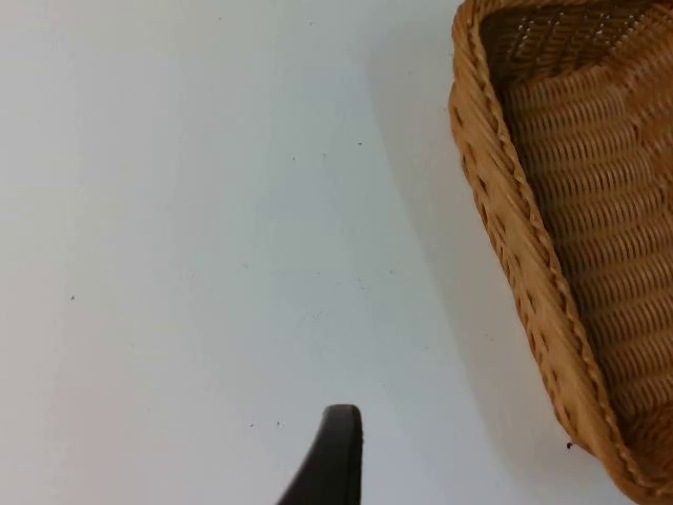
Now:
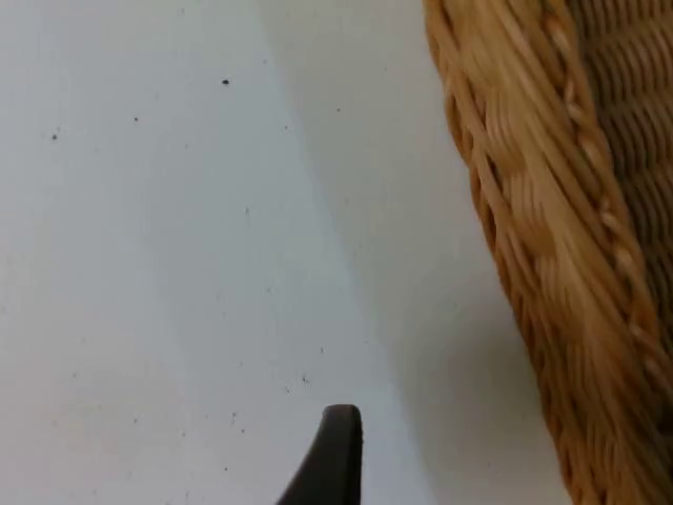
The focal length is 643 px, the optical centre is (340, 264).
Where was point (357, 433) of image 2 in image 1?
on the gripper
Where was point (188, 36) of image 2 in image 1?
[351, 123]
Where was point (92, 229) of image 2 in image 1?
[310, 193]
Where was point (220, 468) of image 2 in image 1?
[358, 299]
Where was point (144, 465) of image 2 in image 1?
[327, 291]
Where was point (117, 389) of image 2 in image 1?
[317, 257]
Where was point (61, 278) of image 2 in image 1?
[298, 210]
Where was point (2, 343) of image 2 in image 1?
[275, 231]
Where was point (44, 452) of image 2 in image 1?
[288, 276]
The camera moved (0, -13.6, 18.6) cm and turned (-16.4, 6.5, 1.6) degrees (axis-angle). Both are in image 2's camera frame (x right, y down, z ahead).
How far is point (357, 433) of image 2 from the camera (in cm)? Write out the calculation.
Same point in image 1: it moves with the camera, so can't triangulate
Depth by eye ≈ 10.4 cm
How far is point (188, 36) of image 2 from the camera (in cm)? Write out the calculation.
Same point in image 1: (351, 123)
Lens distortion: small
Corrected for the turn = (351, 123) rotated by (16.4, -6.5, -1.6) degrees = (267, -90)
Shift in y = -90 − 36 = -126 px
Pixels from centre = -90 − 264 = -354 px
Depth = (focal length × move down − pixels from centre × move ahead) / shift = (643 × (-13.6) − (-354) × 18.6) / (-126) = (-8744.8 − (-6584.4)) / (-126) = -2160.4 / (-126) = 17.1 cm
